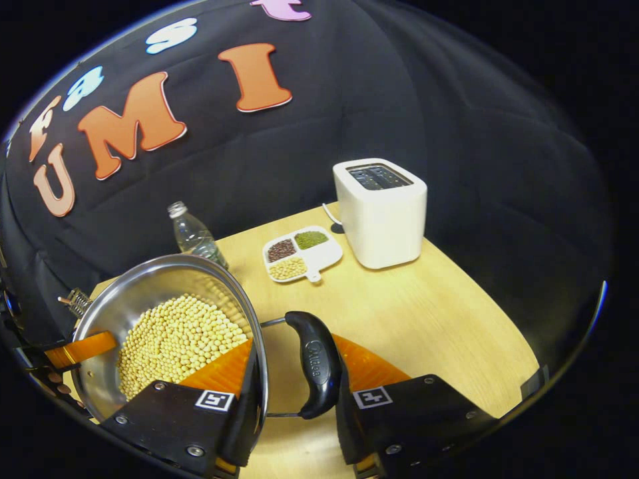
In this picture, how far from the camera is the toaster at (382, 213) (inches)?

About 11.4 inches from the camera.

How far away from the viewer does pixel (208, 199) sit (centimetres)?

The depth is 57.7 centimetres.

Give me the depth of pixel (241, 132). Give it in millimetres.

Approximately 505 millimetres.

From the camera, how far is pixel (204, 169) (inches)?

Close to 20.7 inches.

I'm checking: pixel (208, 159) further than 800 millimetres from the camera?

Nope

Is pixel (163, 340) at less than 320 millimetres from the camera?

Yep

